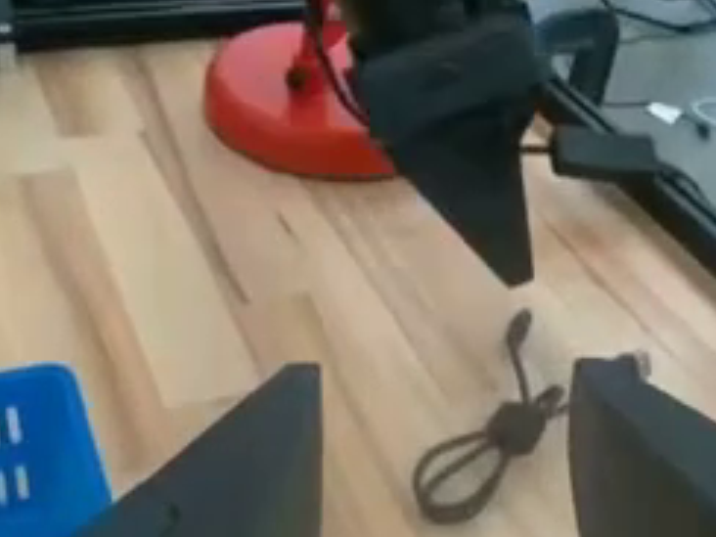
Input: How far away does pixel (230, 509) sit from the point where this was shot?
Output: Relative to the camera, pixel (230, 509) sits at a depth of 69 mm.
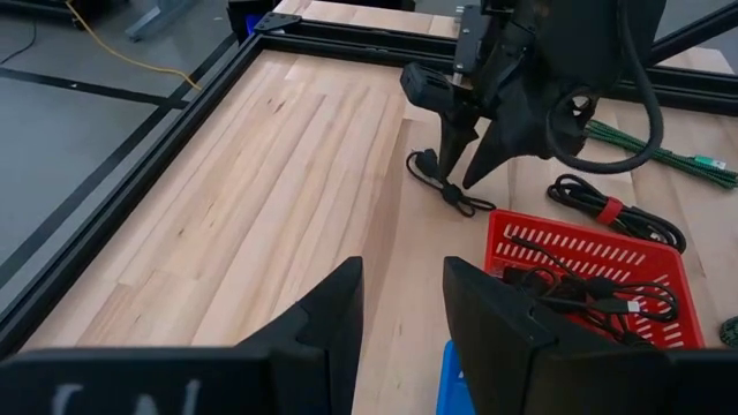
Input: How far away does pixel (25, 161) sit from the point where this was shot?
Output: Relative to the camera, pixel (25, 161) sits at a depth of 1607 mm.
